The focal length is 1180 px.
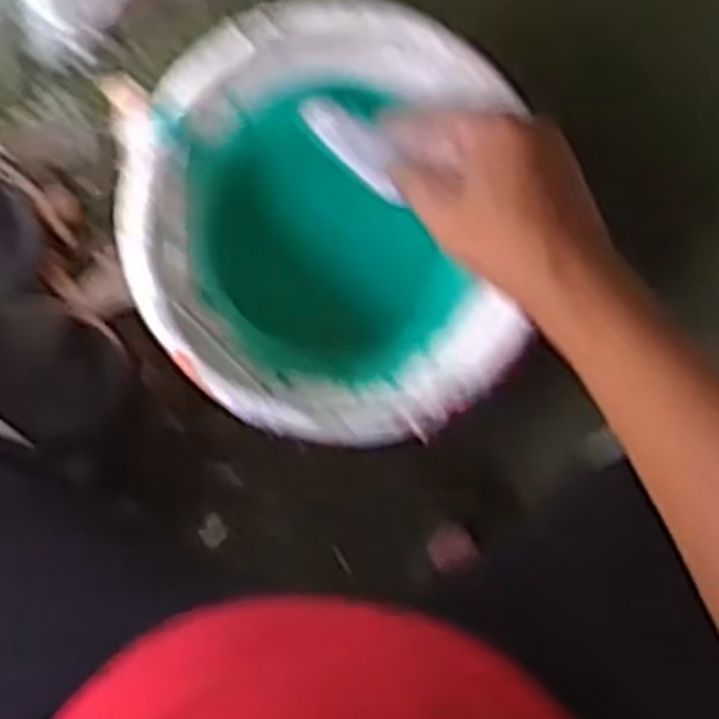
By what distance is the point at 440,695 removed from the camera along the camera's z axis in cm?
43.2

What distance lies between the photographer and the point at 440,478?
84.2cm

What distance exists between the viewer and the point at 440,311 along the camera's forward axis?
2.575 ft

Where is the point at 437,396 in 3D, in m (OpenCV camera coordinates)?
(0.045, 0.022, 0.697)

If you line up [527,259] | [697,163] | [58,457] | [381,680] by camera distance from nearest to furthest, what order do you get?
[381,680] < [527,259] < [58,457] < [697,163]

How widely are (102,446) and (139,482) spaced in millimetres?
43

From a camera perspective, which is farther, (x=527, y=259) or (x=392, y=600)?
(x=392, y=600)

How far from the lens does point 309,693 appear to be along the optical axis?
443mm

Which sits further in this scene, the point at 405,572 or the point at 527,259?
the point at 405,572

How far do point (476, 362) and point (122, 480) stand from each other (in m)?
0.268

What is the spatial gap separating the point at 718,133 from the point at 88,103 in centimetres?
44.8

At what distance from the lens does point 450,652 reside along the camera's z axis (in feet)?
1.532

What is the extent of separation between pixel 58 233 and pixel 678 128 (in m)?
0.451

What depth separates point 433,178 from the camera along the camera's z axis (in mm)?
591

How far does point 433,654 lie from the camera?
1.520 ft

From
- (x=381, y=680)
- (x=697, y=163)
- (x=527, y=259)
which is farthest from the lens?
(x=697, y=163)

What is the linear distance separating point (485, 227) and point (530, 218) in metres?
0.022

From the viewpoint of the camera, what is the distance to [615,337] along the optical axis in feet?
1.708

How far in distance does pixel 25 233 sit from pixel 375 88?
0.252 m

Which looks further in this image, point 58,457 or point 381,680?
point 58,457

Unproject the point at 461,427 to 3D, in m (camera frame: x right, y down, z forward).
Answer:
(0.070, 0.048, 0.834)

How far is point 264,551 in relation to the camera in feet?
2.777

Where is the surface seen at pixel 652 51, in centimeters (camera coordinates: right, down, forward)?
(20.8, -22.0, 87.2)
